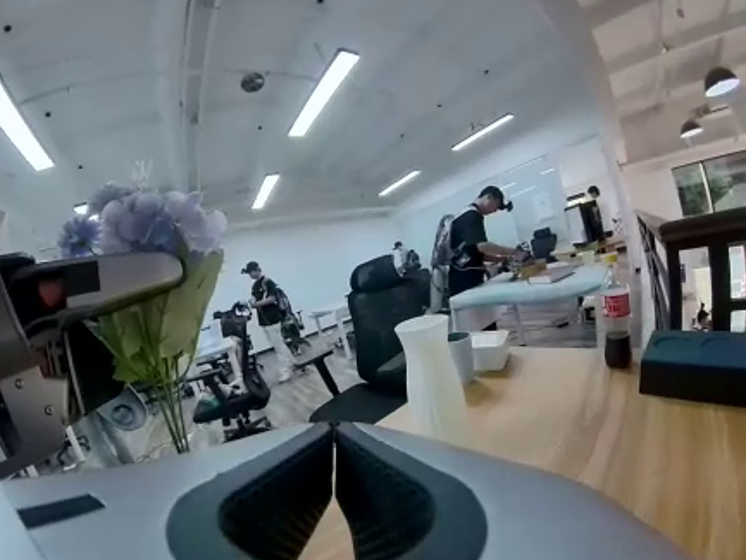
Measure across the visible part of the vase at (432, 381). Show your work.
Physical size ≈ 7.5 cm
Edge pixels: (407, 385), (458, 377)
Size in pixels = sqrt((458 - 407)^2 + (385 - 377)^2) = 52 px
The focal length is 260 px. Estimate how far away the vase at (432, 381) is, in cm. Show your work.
Distance from the camera = focal length * physical size / size in pixels = 260 * 7.5 / 52 = 37.5 cm
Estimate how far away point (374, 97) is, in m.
3.365
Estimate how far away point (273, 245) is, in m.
5.348
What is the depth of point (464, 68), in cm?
289.8
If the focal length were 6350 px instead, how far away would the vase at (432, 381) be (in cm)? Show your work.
Distance from the camera = focal length * physical size / size in pixels = 6350 * 7.5 / 52 = 915.9 cm
